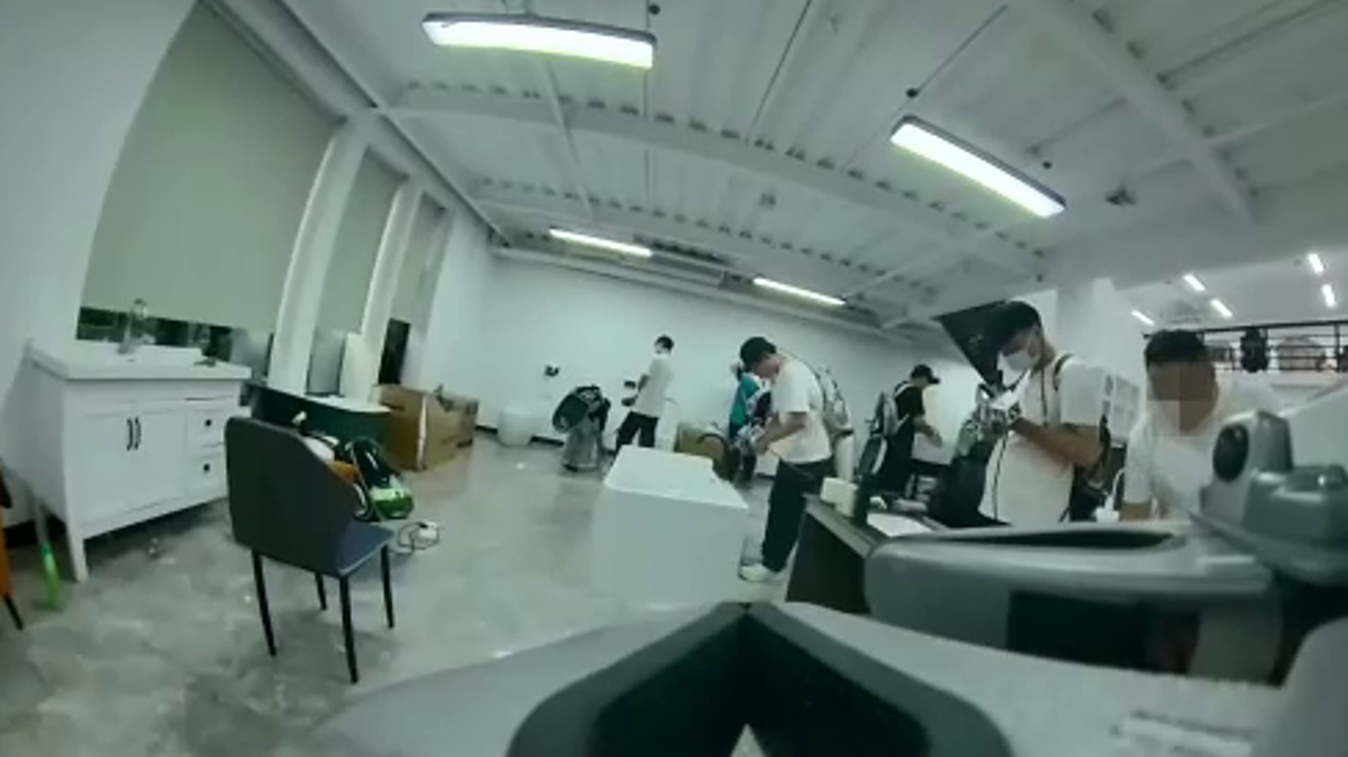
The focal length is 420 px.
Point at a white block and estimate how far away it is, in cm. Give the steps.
Pixel: (664, 520)
Edges: (592, 516), (740, 549)
Size in pixels = √((740 − 592)² + (549 − 516)²) = 152 px
Physical size ≈ 74.7 cm
Depth = focal length × physical size ÷ size in pixels = 420 × 74.7 ÷ 152 = 206.4 cm
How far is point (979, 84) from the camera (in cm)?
167.8
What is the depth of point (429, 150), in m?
2.868
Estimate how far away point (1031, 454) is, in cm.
122.9
